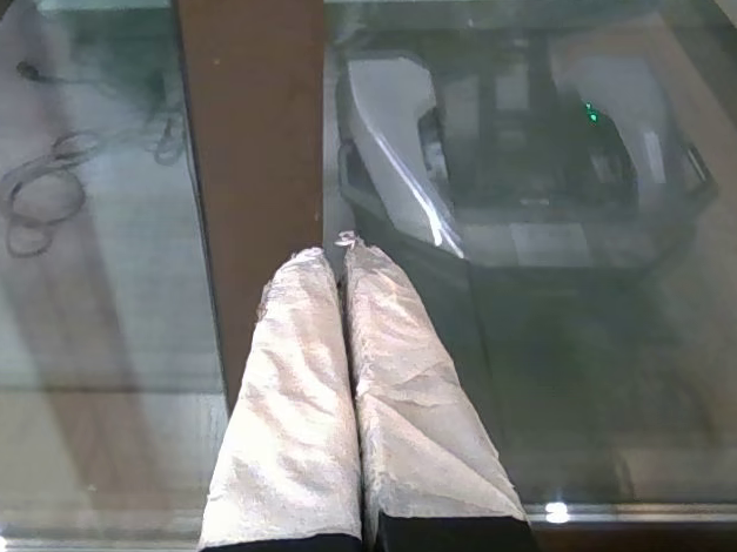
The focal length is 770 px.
Q1. Please report the distance between the lens and point (122, 302). Give it in metres. No need to be exact.
A1. 0.62 metres

Q2. How much distance lies between point (4, 352) and point (191, 112), point to point, in metres? No need to be exact.
A2. 0.35 metres

Q3. Is it more than 1.5 metres from the camera to point (609, 390)?
A3. no

Q4. Point (609, 390) is how far from point (222, 354), in metres? No need to be exact.
A4. 0.40 metres

